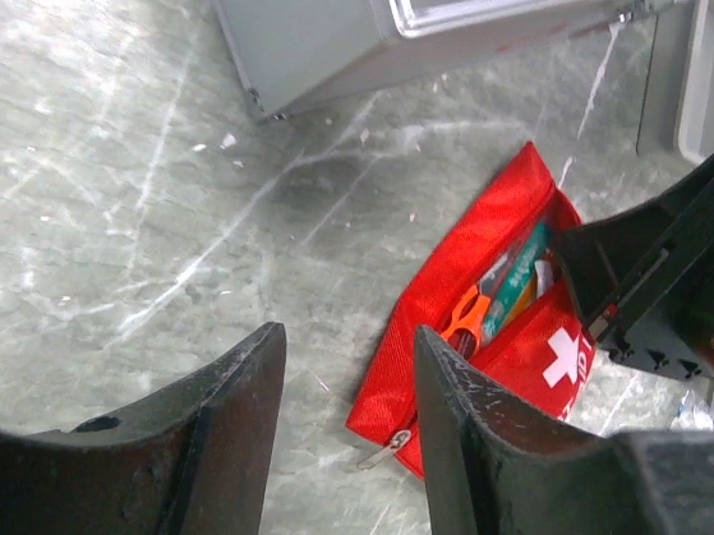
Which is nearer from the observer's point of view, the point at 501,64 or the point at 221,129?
the point at 221,129

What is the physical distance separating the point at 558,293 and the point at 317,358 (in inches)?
5.27

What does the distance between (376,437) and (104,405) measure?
0.395 ft

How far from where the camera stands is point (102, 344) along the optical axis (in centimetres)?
20.0

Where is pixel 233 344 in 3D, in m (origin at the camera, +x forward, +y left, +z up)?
(0.225, 0.055, -0.034)

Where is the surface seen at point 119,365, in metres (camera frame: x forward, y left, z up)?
(0.203, 0.096, -0.040)

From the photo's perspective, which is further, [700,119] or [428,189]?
[700,119]

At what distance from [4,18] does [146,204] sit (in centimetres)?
7.8

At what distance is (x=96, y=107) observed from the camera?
0.640ft

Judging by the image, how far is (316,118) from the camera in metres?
0.24

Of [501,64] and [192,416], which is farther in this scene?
[501,64]

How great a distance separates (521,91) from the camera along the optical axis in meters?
0.30

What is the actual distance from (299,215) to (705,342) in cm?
17.1

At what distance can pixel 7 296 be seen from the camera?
18.5cm

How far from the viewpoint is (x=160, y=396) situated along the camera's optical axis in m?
0.09

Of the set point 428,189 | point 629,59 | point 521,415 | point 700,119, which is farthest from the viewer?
point 700,119

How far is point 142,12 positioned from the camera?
0.657 ft

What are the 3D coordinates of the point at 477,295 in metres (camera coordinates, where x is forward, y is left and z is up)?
(0.279, -0.067, -0.016)

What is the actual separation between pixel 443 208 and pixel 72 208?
17.7 cm

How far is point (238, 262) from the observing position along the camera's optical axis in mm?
224

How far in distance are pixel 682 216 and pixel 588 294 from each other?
67 millimetres

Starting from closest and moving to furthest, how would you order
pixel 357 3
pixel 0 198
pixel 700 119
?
1. pixel 357 3
2. pixel 0 198
3. pixel 700 119

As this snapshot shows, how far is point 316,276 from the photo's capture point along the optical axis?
242mm
